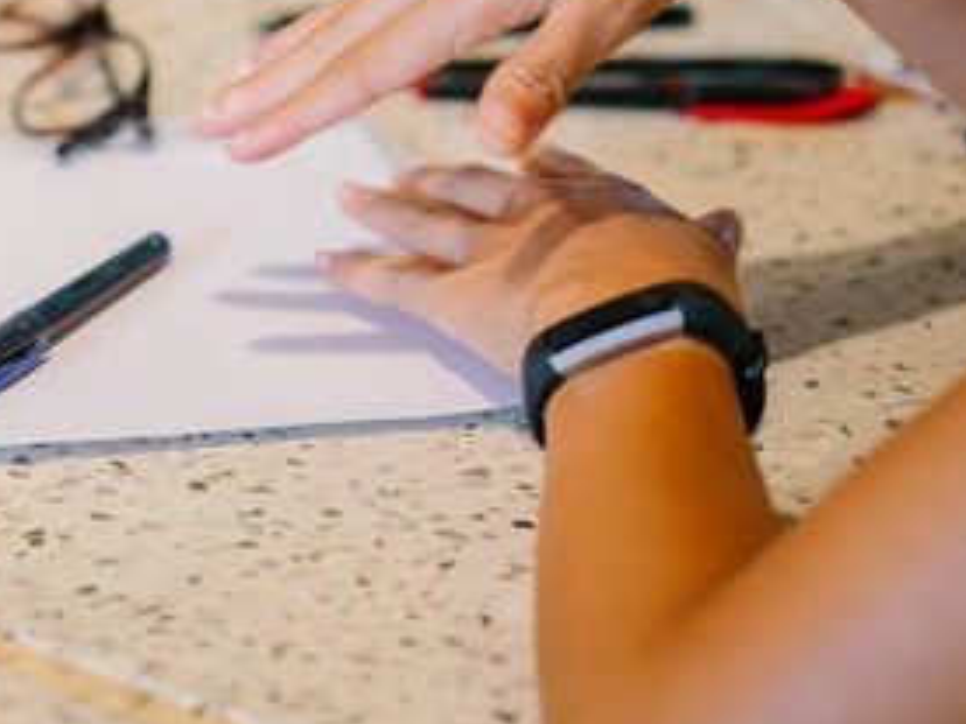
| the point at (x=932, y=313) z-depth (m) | 1.27 |
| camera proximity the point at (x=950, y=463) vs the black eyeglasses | point at (x=950, y=463) |
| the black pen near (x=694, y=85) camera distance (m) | 1.40 |
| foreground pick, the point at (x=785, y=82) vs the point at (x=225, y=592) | point at (x=225, y=592) |
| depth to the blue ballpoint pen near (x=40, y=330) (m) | 1.24 |
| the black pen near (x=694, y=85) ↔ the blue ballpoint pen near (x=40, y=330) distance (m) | 0.28 |
